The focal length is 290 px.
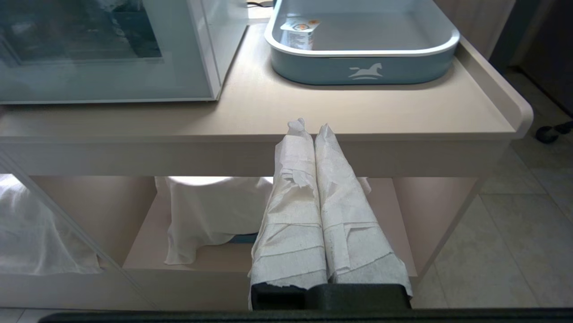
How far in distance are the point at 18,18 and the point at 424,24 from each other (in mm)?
721

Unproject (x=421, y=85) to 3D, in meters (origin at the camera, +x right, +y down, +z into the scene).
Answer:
(0.232, -0.133, 0.504)

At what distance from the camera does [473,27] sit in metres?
0.974

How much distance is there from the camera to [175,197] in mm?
743

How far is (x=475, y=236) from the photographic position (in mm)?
1290

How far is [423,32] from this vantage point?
2.059ft

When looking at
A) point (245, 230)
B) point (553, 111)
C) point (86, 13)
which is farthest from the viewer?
point (553, 111)

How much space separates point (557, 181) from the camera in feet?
4.808

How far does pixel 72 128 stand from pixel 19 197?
52.9 centimetres

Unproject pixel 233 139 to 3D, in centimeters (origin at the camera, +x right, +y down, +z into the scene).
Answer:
(-8.2, -3.4, 43.8)

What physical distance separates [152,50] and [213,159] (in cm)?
18.4

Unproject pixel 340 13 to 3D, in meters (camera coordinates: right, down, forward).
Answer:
(0.135, -0.379, 0.742)

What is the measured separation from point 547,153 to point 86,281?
2215mm

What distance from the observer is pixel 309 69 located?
0.501 meters

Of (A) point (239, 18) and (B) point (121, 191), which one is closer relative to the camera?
(A) point (239, 18)

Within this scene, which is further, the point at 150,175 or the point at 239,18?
the point at 239,18

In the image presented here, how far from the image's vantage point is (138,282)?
2.943 ft

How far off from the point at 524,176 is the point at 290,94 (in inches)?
62.54

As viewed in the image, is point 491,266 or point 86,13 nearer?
point 86,13

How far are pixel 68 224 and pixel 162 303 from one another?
0.499 metres

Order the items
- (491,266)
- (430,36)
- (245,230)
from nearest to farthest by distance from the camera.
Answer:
1. (430,36)
2. (245,230)
3. (491,266)

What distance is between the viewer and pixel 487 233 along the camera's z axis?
1296 mm

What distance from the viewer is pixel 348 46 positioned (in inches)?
24.73
